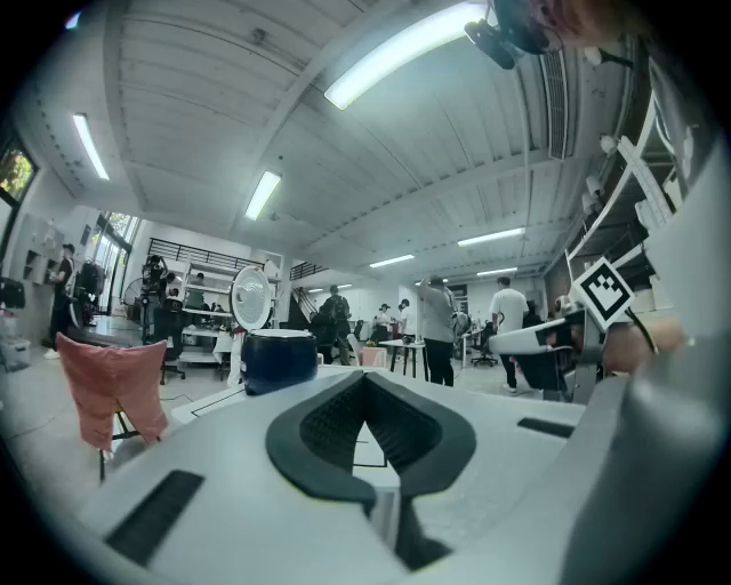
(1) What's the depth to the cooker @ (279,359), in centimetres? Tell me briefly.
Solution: Measured from the camera, the cooker @ (279,359) is 48.6 cm away.
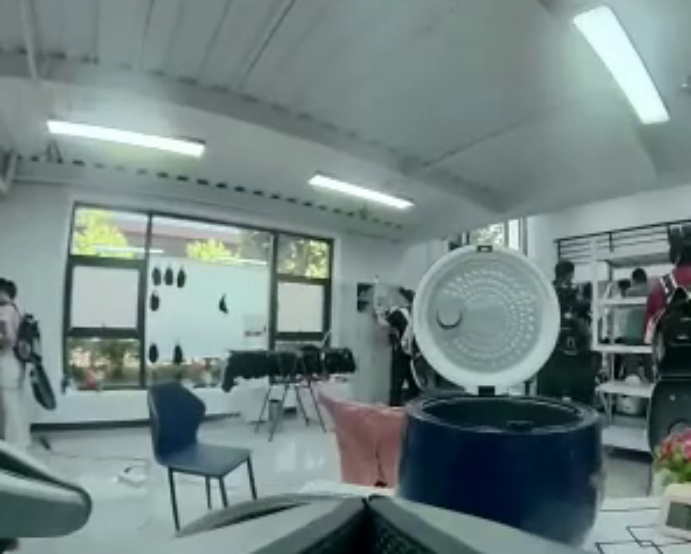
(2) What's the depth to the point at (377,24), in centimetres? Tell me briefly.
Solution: Measured from the camera, the point at (377,24) is 189.4 cm away.
